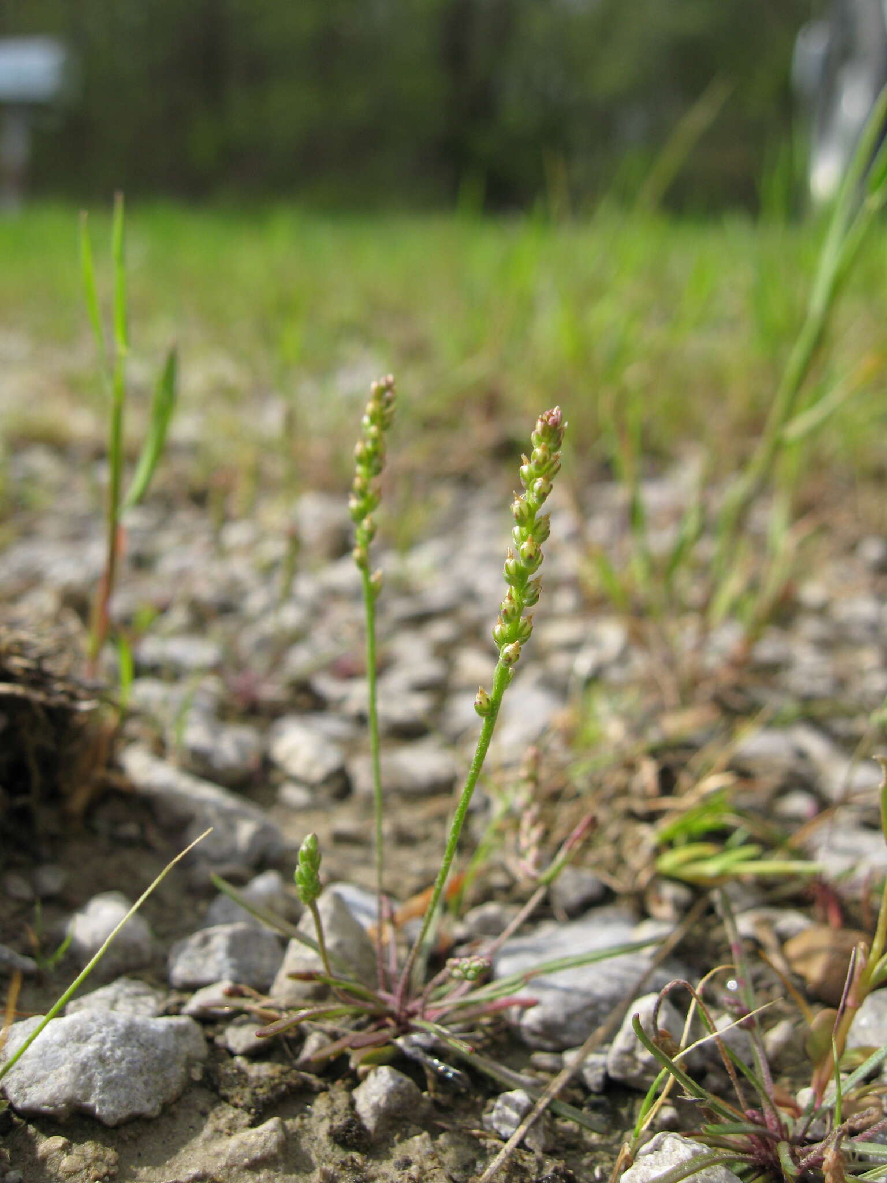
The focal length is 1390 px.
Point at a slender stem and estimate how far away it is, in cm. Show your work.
Position in the image: (375, 748)
Opposite edges: (364, 567), (382, 982)
Size in pixels = √((382 - 364)² + (982 - 567)²) = 415 px
Real size ≈ 5.9 cm
Distance from the camera = focal length · real size / size in pixels = 1390 · 5.9 / 415 = 19.8 cm
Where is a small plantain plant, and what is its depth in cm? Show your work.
Position in the image: (405, 969)
Opposite edges: (410, 1052), (547, 413)
Size in pixels = √((547 - 410)² + (1052 - 413)²) = 654 px
Real size ≈ 9.2 cm
Distance from the camera = focal length · real size / size in pixels = 1390 · 9.2 / 654 = 19.6 cm
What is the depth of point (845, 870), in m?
0.238
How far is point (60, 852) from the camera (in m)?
0.235
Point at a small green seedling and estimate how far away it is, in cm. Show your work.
Position in the image: (116, 416)
Opposite edges: (94, 672), (119, 196)
Size in pixels = √((119 - 94)² + (672 - 196)²) = 477 px
Real size ≈ 8.4 cm
Distance from the camera = focal length · real size / size in pixels = 1390 · 8.4 / 477 = 24.5 cm
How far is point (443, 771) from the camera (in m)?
0.274
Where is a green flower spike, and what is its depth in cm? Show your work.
Position in the image: (506, 639)
Opposite edges: (402, 999), (558, 407)
Size in pixels = √((558 - 402)² + (999 - 407)²) = 612 px
Real size ≈ 7.3 cm
Distance from the camera = focal length · real size / size in pixels = 1390 · 7.3 / 612 = 16.6 cm
